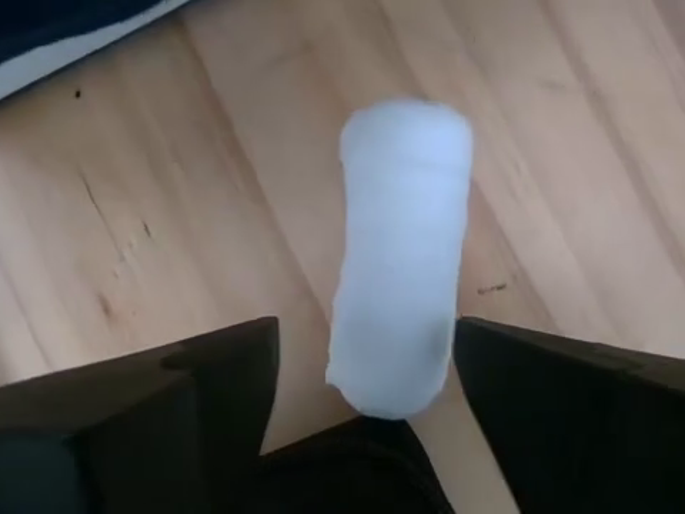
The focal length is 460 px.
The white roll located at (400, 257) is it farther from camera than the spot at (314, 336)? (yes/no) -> no
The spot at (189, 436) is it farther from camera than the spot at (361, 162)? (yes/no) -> no
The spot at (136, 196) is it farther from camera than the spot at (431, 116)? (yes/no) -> yes
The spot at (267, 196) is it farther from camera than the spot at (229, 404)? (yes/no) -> yes
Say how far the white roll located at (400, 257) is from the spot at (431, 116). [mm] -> about 35 mm
